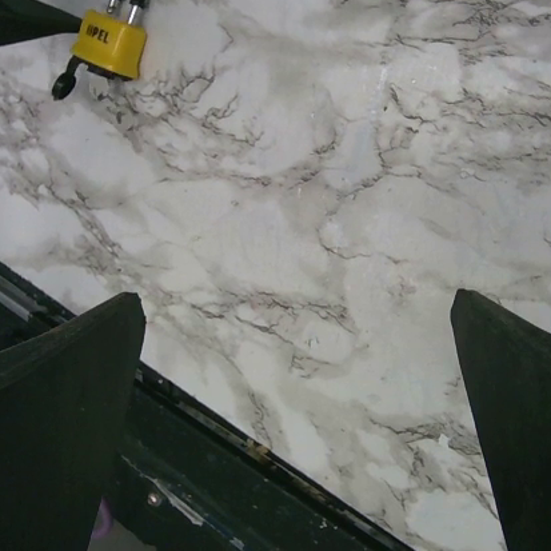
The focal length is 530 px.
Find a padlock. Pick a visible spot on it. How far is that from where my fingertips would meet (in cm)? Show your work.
Where the fingertips would meet: pixel (296, 303), depth ≈ 14.9 cm
Padlock: pixel (108, 44), depth ≈ 36.1 cm
Forward = object depth - fingertip depth = 36.1 - 14.9 = 21.2 cm
Right of the fingertips ≈ -14.0 cm
Down from the fingertips ≈ -15.1 cm
Distance = √(forward² + right² + down²) = √(21.2² + (-14.0)² + (-15.1)²) = 29.6 cm
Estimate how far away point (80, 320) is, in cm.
11.5
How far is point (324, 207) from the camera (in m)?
0.315
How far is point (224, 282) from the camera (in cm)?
36.0
